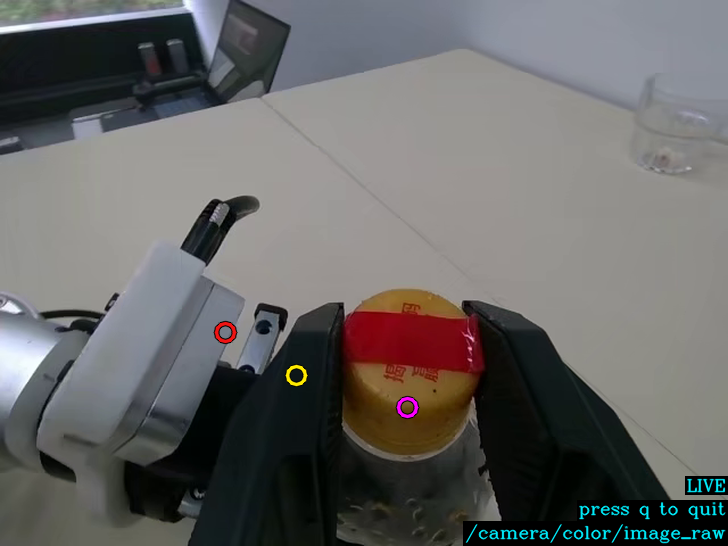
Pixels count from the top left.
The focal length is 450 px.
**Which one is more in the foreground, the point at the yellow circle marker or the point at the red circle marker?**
point at the yellow circle marker

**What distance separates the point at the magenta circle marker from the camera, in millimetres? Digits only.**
79

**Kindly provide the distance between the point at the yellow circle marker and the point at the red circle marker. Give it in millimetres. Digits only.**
56

